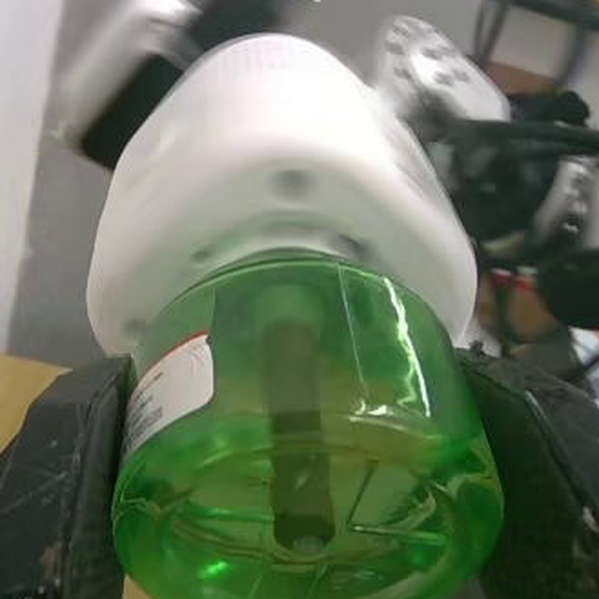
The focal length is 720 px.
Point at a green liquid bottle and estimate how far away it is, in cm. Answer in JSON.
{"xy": [308, 488], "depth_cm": 7.0}
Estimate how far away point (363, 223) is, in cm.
9.4
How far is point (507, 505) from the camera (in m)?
0.074
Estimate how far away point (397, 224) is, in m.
0.095
